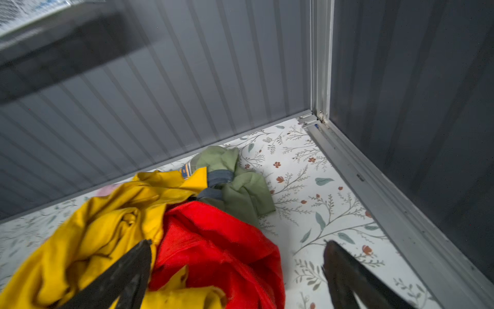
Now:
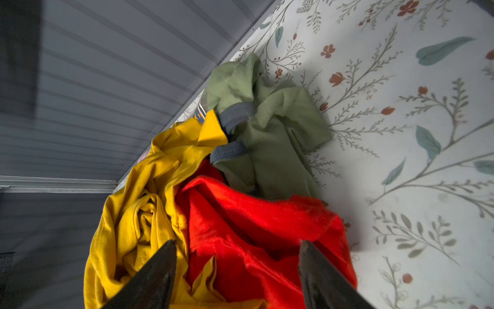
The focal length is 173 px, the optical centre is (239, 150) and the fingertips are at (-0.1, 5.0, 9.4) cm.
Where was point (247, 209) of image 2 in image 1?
[226, 227]
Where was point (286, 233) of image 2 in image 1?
[249, 247]
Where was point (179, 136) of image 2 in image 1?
[159, 180]
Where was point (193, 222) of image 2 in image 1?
[170, 237]
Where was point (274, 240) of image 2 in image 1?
[240, 251]
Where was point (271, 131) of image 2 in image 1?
[241, 193]
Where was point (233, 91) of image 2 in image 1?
[223, 162]
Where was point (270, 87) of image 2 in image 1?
[244, 170]
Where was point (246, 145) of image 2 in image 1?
[223, 197]
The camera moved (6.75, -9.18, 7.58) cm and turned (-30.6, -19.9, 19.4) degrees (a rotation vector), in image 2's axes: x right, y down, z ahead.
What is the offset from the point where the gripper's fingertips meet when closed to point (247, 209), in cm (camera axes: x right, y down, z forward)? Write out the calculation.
Match in image 1: (226, 227)
Lens distortion: small
With the camera's turn undone = (226, 227) rotated by (30.6, 19.9, -19.4) degrees = (297, 122)
Disparity in y = 122 - 209 = -87 px
Pixels from centre = 122 - 150 = -28 px
Depth = (focal length × move down - pixels from centre × move ahead) / disparity = (173 × (-9.18) - (-28) × 7.58) / (-87) = (-1588.14 - (-212.24)) / (-87) = -1375.9 / (-87) = 15.8 cm
Right of the camera ≈ 0.8 cm
Down from the camera ≈ 5.1 cm
Offset = (right, down, depth) - fingertips = (0.8, 5.1, 15.8) - (-0.1, 5.0, 9.4) = (0.9, 0.1, 6.4) cm
Between the fingers? no
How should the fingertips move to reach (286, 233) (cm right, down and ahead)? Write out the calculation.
Match in image 1: (249, 247)
Lens distortion: small
With the camera's turn undone = (249, 247) rotated by (30.6, 19.9, -19.4) degrees = (324, 132)
Disparity in y = 132 - 233 = -101 px
Pixels from centre = 132 - 150 = -18 px
Depth = (focal length × move down - pixels from centre × move ahead) / disparity = (173 × (-9.18) - (-18) × 7.58) / (-101) = (-1588.14 - (-136.44)) / (-101) = -1451.7 / (-101) = 14.4 cm
Right of the camera ≈ 3.9 cm
Down from the camera ≈ 6.5 cm
Offset = (right, down, depth) - fingertips = (3.9, 6.5, 14.4) - (-0.1, 5.0, 9.4) = (4.0, 1.5, 5.0) cm
Between the fingers? no
